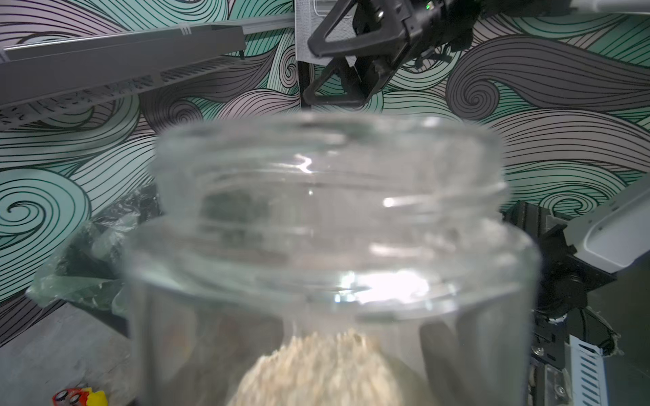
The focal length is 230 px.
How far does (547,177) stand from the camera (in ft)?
1.872

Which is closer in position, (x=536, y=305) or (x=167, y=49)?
(x=167, y=49)

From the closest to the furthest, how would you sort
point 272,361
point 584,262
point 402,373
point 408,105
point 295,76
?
point 272,361 → point 402,373 → point 584,262 → point 408,105 → point 295,76

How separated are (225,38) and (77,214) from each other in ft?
1.479

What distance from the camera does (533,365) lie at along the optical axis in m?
0.351

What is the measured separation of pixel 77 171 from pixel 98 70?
248 millimetres

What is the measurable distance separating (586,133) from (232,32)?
774 mm

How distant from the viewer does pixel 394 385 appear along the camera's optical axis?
2.55 inches

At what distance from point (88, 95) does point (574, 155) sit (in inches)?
36.71

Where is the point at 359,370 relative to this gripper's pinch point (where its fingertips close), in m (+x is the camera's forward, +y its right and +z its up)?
(0.004, 0.016, -0.016)

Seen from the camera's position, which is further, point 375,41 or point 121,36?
point 121,36

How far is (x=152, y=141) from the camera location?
53.2cm

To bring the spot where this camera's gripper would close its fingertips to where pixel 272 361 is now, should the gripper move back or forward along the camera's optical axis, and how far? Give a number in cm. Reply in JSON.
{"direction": "back", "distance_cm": 2.1}

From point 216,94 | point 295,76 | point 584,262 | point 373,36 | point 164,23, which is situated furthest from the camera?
point 295,76

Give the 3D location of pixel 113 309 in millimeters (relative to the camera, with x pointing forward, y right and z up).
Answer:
(201, -184, -85)

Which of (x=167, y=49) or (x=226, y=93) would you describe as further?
(x=226, y=93)

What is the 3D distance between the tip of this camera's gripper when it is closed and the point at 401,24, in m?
0.227

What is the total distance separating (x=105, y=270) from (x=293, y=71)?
29.38 inches

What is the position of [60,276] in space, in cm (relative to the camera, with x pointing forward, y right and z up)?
(20.5, -23.6, -5.9)

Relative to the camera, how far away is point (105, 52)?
0.311 m

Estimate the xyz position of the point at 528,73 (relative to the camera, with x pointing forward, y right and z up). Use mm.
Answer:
(503, 460, 277)

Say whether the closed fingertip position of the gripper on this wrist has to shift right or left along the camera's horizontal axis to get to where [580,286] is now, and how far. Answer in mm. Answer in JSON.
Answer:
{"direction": "right", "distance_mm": 376}

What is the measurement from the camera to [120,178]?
0.509m

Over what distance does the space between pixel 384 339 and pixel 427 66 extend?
2.093ft

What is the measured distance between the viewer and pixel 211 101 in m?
0.609

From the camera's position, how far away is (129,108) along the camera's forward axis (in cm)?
48.0

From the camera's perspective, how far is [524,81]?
512 mm
